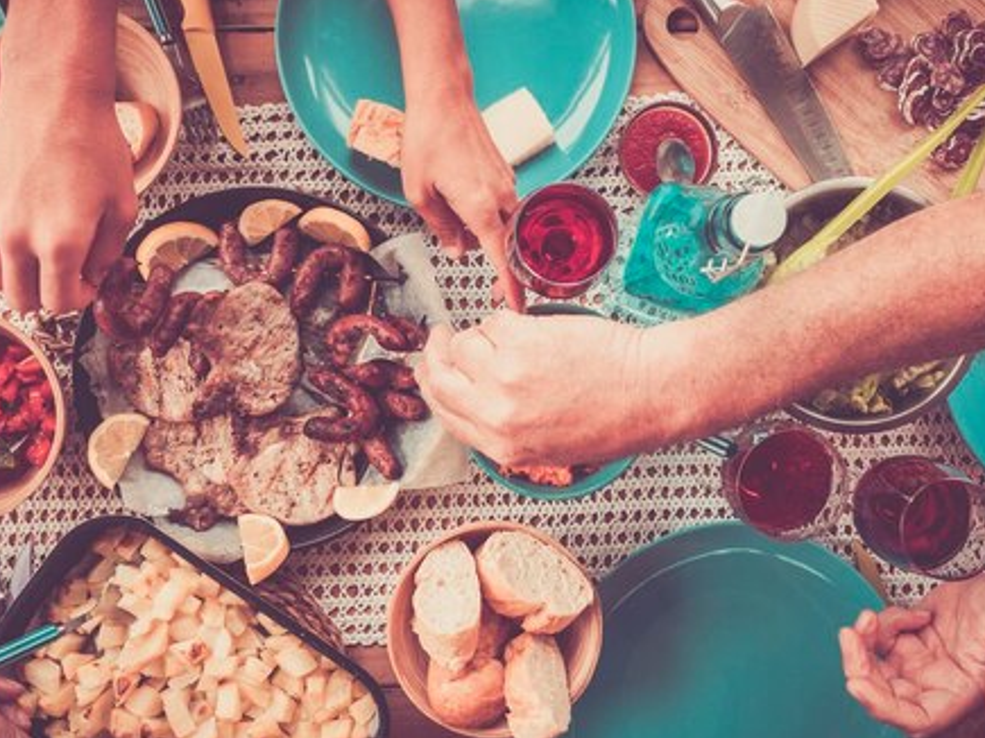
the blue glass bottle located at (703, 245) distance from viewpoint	80.9 cm
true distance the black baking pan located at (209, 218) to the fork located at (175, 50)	13.6 cm
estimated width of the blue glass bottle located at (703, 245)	9.0 cm
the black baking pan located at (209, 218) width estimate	26.6 cm
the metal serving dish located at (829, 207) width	17.6 cm
